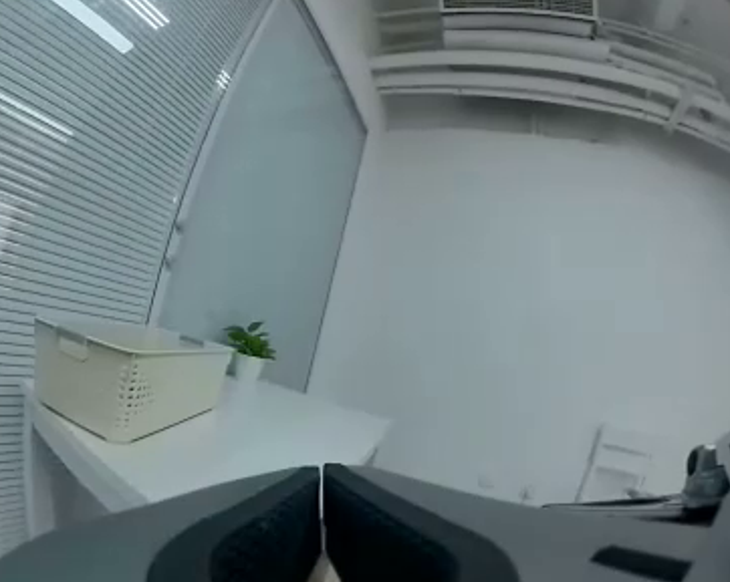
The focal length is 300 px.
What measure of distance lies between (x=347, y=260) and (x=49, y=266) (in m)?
1.467

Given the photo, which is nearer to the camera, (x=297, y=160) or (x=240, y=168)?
(x=240, y=168)

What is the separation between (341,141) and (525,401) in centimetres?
176.3

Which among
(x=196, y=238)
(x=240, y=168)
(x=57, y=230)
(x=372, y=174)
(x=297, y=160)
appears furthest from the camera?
(x=372, y=174)

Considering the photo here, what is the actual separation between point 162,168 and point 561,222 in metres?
2.029

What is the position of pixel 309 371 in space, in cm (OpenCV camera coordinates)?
(-31.0, 45.7, 165.7)

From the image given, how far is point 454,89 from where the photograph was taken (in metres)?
1.825

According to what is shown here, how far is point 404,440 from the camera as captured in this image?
1625mm

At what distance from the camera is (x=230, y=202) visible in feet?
3.073

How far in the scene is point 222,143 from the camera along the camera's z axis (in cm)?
86.0

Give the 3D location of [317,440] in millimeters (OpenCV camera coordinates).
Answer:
(-94, 312, 582)

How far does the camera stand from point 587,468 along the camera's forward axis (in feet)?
4.540

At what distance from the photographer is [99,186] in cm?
52.2

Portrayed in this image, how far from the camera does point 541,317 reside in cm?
164.4

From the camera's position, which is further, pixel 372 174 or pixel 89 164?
pixel 372 174

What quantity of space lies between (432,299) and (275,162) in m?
1.127

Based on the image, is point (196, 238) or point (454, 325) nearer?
point (196, 238)

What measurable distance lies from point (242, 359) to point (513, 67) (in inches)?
85.67

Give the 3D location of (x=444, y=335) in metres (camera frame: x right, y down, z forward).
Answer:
(0.457, 0.247, 1.717)

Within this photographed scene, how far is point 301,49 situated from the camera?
1.149 m

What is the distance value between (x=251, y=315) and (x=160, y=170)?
0.619 meters

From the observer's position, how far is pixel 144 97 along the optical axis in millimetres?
577

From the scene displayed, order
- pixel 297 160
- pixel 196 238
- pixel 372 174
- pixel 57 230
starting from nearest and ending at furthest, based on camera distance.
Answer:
pixel 57 230, pixel 196 238, pixel 297 160, pixel 372 174
